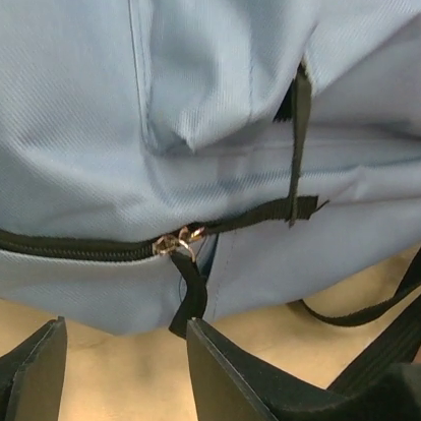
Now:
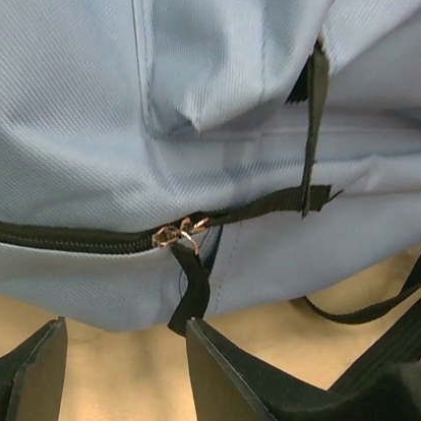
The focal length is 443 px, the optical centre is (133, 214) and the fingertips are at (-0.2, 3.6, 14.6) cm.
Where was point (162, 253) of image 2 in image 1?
[162, 261]
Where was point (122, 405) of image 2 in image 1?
[127, 407]
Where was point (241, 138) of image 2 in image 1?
[234, 153]
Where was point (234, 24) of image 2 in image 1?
[224, 52]
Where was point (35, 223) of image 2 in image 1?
[44, 234]
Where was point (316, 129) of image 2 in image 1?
[301, 146]
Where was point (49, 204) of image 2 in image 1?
[57, 217]
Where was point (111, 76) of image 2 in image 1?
[113, 100]
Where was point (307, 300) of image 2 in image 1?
[303, 304]
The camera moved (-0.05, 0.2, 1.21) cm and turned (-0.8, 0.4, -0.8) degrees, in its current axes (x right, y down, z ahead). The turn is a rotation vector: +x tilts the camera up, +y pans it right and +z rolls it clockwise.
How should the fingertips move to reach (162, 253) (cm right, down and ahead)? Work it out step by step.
Match in image 1: (162, 261)
Lens distortion: small
Corrected for the turn = (162, 261) rotated by (0.8, -0.4, 0.8) degrees = (158, 255)
Parallax in x = 158 - 162 = -4 px, too small to triangulate
Depth ≈ 15.3 cm
Right of the camera = (x - centre x) * depth / focal length = (162 - 133) * 15.3 / 443 = 1.0 cm
Down from the camera = (y - centre y) * depth / focal length = (253 - 214) * 15.3 / 443 = 1.3 cm
Offset = (right, down, depth) - fingertips = (1.0, 1.3, 15.3) - (-0.2, 3.6, 14.6) = (1.2, -2.3, 0.7) cm
Would the fingertips close on that exact spot? no
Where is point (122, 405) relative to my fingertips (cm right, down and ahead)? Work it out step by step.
Match in image 1: (127, 407)
Lens distortion: small
Corrected for the turn = (127, 407) rotated by (0.8, -0.4, 0.8) degrees = (121, 400)
Parallax in y = 400 - 405 = -5 px, too small to triangulate
Depth ≈ 23.5 cm
Right of the camera = (x - centre x) * depth / focal length = (122 - 133) * 23.5 / 443 = -0.6 cm
Down from the camera = (y - centre y) * depth / focal length = (405 - 214) * 23.5 / 443 = 10.1 cm
Offset = (right, down, depth) - fingertips = (-0.6, 10.1, 23.5) - (-0.2, 3.6, 14.6) = (-0.4, 6.5, 8.9) cm
Would the fingertips close on that exact spot? no
